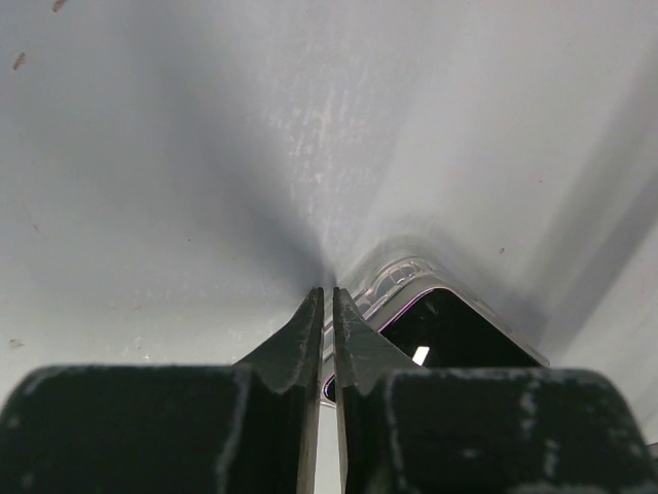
**Give me the range from the camera to the surface at (333, 298). (in centimeters)**
Approx. 14.0 centimeters

**What's the camera depth reading for the surface at (329, 293) (centimeters)?**
Approx. 15.4 centimeters

**how far away is the surface at (631, 261) from the camera in this shot
(in centimeters)**
Approx. 21.7 centimeters

**From where this photo was taken, how far away is the surface at (248, 238) (centimeters)?**
Approx. 12.9 centimeters

